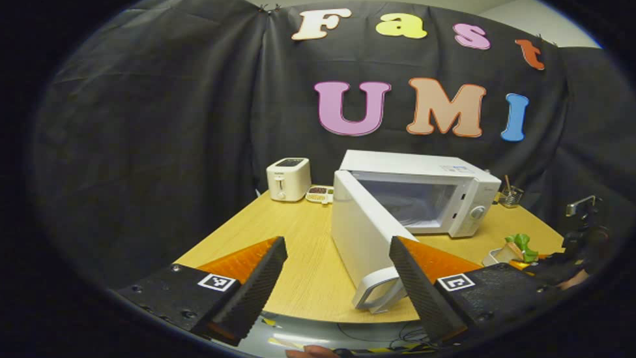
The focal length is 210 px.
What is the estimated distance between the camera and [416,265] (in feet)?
0.304

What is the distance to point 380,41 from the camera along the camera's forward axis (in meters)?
0.654

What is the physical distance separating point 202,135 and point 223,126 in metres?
0.116

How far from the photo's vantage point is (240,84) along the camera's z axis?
0.805 m

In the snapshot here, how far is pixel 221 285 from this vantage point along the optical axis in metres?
0.070

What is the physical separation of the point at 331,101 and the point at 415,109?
1.162ft

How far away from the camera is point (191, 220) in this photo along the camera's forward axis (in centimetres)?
71.7

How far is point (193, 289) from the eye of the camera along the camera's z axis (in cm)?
6.3

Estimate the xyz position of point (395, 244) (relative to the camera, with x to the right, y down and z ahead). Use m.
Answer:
(0.054, 0.054, 0.135)

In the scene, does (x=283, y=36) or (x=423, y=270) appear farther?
(x=283, y=36)

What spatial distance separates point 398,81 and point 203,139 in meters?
0.824

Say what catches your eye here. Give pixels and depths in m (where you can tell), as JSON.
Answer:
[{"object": "small dish", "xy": [319, 193], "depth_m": 0.870}, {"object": "white toaster", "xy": [289, 179], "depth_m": 0.748}, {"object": "sandwich", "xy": [519, 246]}, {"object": "microwave", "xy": [442, 198]}]

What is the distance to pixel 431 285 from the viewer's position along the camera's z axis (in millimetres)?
71

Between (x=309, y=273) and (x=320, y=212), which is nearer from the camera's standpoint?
(x=309, y=273)

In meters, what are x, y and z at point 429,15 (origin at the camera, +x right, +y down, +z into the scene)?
(0.471, -0.808, 0.536)

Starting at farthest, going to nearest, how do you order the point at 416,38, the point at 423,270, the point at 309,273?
1. the point at 416,38
2. the point at 309,273
3. the point at 423,270

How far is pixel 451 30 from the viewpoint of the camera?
0.539 m

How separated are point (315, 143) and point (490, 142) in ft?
2.622
